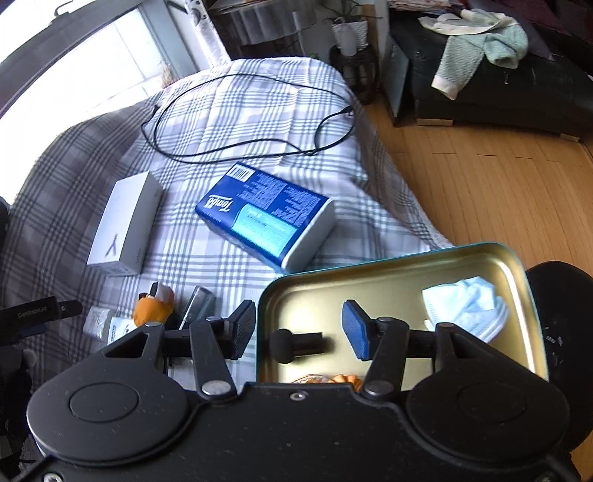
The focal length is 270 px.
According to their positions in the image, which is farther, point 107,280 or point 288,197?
point 107,280

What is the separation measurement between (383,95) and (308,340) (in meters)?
1.14

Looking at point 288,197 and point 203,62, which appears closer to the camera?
point 288,197

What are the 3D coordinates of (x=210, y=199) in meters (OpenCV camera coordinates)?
(-0.116, -0.056, 0.350)

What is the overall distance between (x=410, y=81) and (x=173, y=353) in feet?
3.37

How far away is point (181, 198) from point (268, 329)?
11.16 inches

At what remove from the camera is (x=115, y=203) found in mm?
418

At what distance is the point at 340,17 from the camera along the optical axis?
0.79 m

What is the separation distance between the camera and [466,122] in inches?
36.21

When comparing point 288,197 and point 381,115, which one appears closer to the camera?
point 288,197

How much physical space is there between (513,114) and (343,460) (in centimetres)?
123.4

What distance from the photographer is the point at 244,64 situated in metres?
0.59

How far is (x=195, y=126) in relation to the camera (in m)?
0.54

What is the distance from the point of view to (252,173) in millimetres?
356

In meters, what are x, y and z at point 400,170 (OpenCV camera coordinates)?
(0.344, -0.243, 0.873)

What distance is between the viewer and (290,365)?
0.28 metres

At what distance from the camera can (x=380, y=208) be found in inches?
14.43
